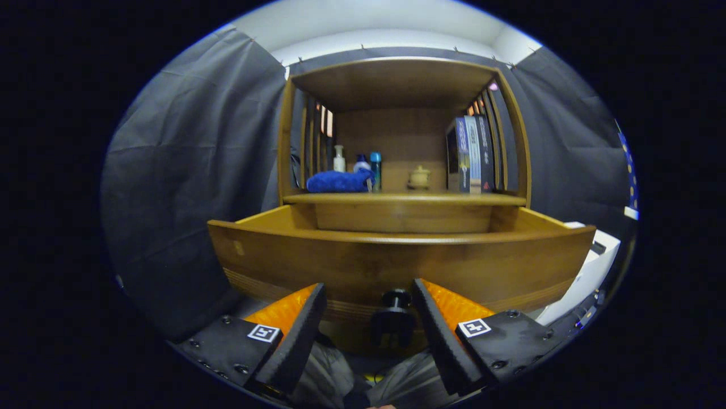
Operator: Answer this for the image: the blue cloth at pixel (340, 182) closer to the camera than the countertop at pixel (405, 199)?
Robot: no
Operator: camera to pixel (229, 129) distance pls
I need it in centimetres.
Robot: around 72 cm
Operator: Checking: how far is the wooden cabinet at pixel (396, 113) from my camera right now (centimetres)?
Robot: around 66 cm
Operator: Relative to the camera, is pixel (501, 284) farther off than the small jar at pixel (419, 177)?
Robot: no
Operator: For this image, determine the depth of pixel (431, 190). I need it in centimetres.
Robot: around 61 cm
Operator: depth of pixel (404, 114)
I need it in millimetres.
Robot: around 649 mm
